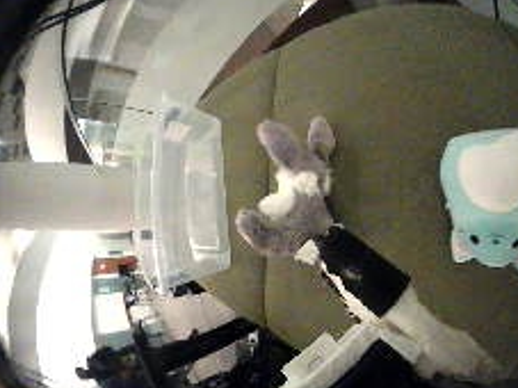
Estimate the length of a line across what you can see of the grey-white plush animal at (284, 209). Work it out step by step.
Real size ≈ 16.1 cm
Edge pixels: (283, 255), (286, 127)
Apparent size = √((286 − 283)² + (255 − 127)²) = 128 px
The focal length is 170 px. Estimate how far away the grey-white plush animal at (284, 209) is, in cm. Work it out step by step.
Distance from the camera = focal length × real size / apparent size = 170 × 16.1 / 128 = 21.4 cm
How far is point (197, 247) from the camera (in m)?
0.333
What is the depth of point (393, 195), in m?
0.198
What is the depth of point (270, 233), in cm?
20.3
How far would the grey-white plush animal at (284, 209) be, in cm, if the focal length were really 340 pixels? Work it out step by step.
Distance from the camera = focal length × real size / apparent size = 340 × 16.1 / 128 = 42.8 cm
